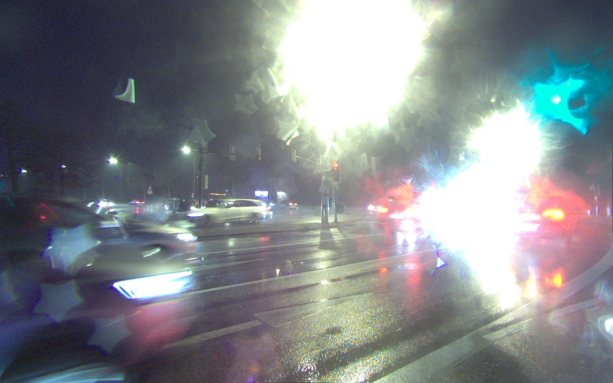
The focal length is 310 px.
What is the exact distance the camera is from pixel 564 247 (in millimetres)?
9252

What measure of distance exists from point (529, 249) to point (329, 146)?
11.0m

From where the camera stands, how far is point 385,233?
12049 millimetres

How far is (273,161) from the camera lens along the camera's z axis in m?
54.5

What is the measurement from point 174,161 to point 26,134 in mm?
49336

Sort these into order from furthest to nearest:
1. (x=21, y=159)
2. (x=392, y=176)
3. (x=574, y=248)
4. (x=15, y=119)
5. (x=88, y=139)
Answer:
(x=392, y=176) → (x=88, y=139) → (x=21, y=159) → (x=15, y=119) → (x=574, y=248)

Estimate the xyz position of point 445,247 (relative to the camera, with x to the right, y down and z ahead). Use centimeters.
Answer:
(387, 146, 890)

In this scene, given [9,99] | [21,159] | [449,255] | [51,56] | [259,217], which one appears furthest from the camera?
[21,159]

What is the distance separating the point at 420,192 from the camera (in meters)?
11.4

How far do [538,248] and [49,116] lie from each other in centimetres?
4860

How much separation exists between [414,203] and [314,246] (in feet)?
13.5

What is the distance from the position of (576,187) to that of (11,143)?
55.7m

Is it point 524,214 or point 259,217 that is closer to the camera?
point 524,214

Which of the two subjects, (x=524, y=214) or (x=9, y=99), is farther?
(x=9, y=99)

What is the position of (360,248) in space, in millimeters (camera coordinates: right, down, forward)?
(1447, 1457, 8715)

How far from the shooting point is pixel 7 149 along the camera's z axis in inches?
958

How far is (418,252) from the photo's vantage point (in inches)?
320

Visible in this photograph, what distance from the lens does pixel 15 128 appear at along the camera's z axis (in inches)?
968

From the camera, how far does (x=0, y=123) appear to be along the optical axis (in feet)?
73.3

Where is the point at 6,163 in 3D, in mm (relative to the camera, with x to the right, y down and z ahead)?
(-23355, -2231, 24315)

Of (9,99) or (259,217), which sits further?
(9,99)

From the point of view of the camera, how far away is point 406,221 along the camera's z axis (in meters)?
9.76

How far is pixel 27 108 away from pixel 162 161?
48830 millimetres
